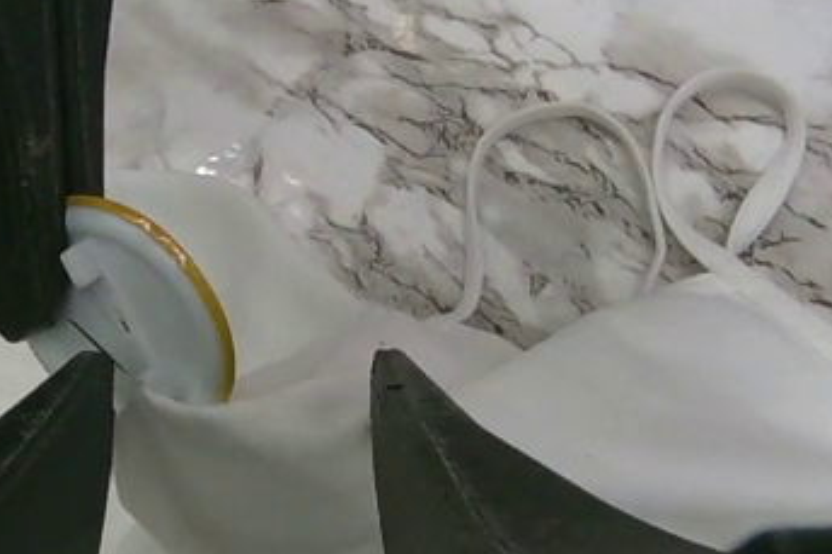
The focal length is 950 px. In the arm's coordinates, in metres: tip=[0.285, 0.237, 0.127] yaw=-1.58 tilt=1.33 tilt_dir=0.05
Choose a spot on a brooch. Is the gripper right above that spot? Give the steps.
Brooch: pixel (156, 298)
Going straight down, the gripper lands at: (238, 375)
Offset right in the picture ≈ -0.010 m
Offset up in the picture ≈ 0.009 m
Picture right, in the arm's axes = (cos(yaw), sin(yaw)) = (cos(-1.58), sin(-1.58)) = (-0.009, -1.000)
Picture up, in the arm's axes = (-sin(yaw), cos(yaw)) = (1.000, -0.009)
Move = offset right × picture right + offset up × picture up = -0.010 × (-0.009, -1.000) + 0.009 × (1.000, -0.009) = (0.009, 0.010) m
Target = tip + move = (0.285, 0.237) + (0.009, 0.010) = (0.294, 0.247) m
Distance to move = √(0.009² + 0.010²) = 0.013 m
Lined up (within 0.02 m)? 0.013 < 0.02, so yes
